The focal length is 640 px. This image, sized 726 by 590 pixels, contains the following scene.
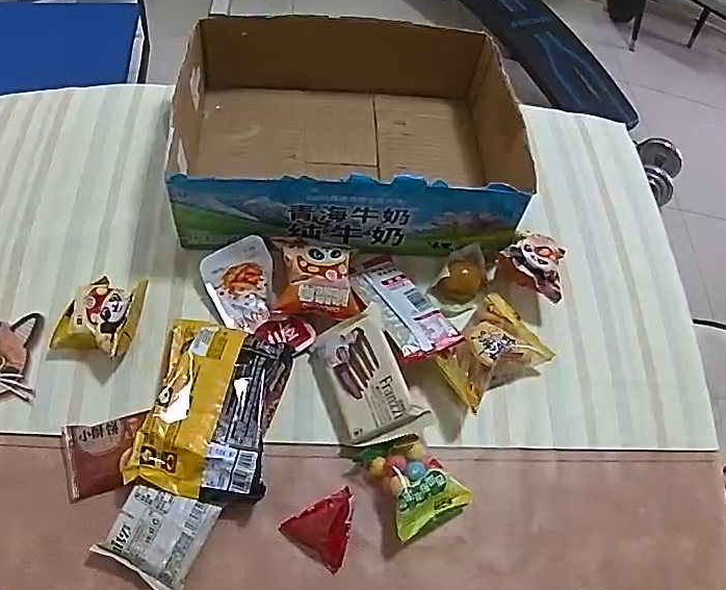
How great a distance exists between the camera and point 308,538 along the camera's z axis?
481mm

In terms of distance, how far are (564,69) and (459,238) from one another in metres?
1.398

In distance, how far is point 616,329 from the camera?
61.7cm

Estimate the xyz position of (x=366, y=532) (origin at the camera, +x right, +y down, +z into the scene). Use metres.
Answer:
(0.005, 0.191, 0.492)

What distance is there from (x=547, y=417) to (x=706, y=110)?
1.994 meters

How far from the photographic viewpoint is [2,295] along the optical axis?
1.793 feet

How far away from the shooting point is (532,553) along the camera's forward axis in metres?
0.501

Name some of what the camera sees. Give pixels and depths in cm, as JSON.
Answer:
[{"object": "red triangular packet", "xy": [321, 529], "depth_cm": 48.2}, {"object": "green candy bag", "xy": [418, 490], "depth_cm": 49.1}, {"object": "empty cardboard box", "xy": [465, 69], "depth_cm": 69.7}, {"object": "yellow pack", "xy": [184, 407], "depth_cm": 50.4}]

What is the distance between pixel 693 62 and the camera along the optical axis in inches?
85.68

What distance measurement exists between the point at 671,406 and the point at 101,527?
1.807ft

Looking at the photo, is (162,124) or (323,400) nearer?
(323,400)

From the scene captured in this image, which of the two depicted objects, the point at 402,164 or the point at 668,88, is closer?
the point at 402,164

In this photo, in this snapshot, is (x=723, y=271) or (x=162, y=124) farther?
(x=723, y=271)

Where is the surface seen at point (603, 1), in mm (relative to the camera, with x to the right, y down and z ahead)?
(1000, -1231, 2291)

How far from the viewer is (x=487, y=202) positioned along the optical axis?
1.823 feet

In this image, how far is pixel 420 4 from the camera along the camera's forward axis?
2066mm

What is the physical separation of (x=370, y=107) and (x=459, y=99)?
0.352ft

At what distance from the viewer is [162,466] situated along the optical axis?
1.571ft
